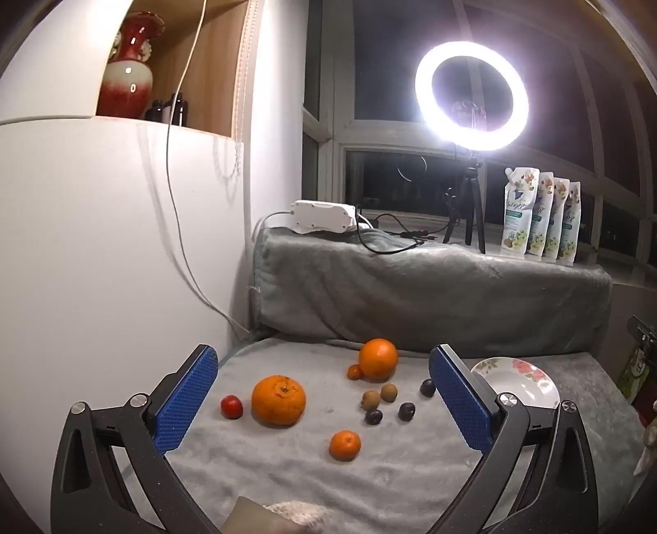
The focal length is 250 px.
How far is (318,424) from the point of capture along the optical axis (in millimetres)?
295

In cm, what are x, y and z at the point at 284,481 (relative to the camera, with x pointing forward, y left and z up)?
(20.5, 4.3, -22.9)

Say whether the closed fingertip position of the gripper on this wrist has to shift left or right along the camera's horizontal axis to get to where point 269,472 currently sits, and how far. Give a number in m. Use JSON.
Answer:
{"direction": "left", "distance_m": 0.061}

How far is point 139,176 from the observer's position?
0.220 m

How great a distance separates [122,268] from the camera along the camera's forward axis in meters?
0.217

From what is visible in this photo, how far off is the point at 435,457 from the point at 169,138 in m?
0.530

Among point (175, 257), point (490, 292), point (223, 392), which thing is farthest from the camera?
point (490, 292)

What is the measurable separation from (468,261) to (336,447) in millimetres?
354

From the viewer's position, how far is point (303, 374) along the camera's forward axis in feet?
1.298

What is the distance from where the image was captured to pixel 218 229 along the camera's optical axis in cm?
39.3

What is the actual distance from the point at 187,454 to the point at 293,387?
174 mm

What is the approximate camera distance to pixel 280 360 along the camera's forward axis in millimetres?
426

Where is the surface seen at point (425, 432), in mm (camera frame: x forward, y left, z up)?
(271, -137, -215)

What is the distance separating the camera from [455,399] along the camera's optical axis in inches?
3.03

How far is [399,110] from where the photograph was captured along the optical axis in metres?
0.962

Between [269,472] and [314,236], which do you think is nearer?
[269,472]

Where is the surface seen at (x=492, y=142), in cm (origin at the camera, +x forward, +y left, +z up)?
(39.5, -35.8, 27.7)

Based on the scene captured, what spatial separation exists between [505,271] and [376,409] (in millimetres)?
321

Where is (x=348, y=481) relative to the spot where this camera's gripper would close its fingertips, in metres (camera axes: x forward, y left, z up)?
(0.077, -0.027, -0.195)

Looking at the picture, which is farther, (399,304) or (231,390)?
(399,304)

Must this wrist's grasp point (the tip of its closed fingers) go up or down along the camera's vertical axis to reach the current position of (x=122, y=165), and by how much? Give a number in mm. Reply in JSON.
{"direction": "up", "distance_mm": 153}

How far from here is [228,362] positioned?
16.12 inches

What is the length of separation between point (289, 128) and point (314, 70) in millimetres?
656

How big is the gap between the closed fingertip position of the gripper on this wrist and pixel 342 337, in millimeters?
367

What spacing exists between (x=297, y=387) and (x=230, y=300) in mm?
218

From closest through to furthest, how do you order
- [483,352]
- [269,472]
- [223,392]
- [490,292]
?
[269,472] → [223,392] → [490,292] → [483,352]
